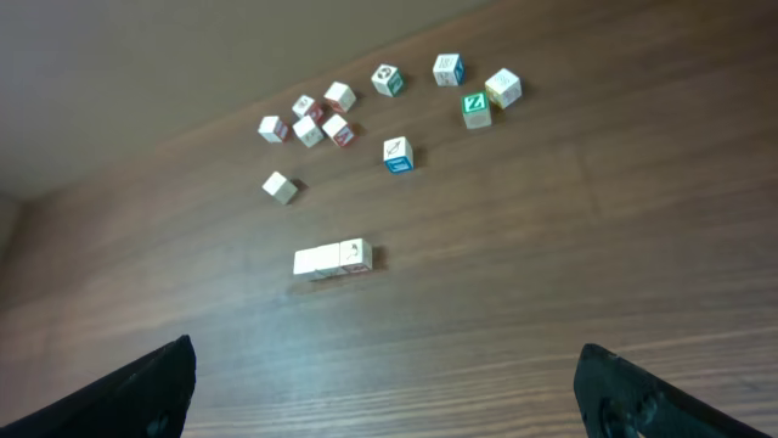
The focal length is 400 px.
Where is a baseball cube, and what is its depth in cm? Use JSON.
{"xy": [450, 67], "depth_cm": 52.5}
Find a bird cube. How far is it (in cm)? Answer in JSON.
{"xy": [503, 84], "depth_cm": 47.7}
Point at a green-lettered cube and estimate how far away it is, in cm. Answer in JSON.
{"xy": [477, 113], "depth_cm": 48.1}
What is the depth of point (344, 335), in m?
0.446
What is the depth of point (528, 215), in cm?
42.4
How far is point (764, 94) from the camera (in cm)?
38.5
